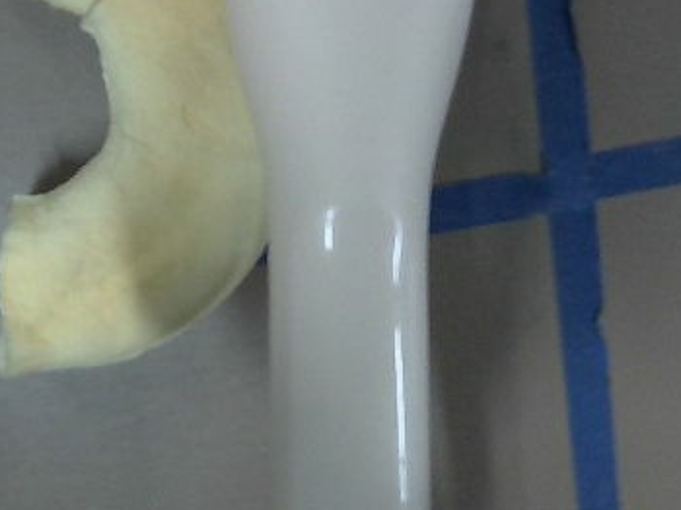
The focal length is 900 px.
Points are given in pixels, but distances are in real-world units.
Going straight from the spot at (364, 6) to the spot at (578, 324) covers 10.1 cm.
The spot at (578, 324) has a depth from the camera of 19.5 cm.
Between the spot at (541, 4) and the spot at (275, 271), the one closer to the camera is the spot at (275, 271).
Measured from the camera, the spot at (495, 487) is 20.5 cm away.
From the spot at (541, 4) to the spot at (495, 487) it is 10.5 cm.
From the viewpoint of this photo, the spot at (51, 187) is 17.3 cm away.
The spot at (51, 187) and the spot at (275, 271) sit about 6.7 cm from each other.
